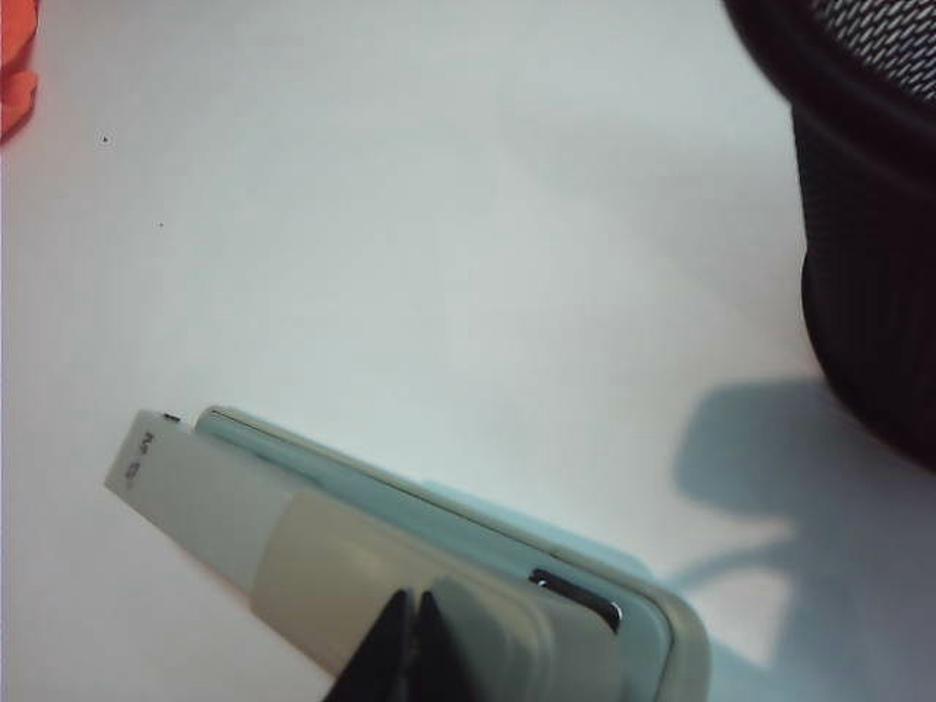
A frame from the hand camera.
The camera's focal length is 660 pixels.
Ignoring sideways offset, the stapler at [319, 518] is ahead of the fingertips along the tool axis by 26 mm.
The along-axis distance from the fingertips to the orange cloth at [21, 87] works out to 349 mm.
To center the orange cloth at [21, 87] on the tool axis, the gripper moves 268 mm to the left and 8 mm up.
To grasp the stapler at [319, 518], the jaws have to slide left.
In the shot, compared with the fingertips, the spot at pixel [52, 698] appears lower.
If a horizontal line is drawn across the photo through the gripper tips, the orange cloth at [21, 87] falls above it.
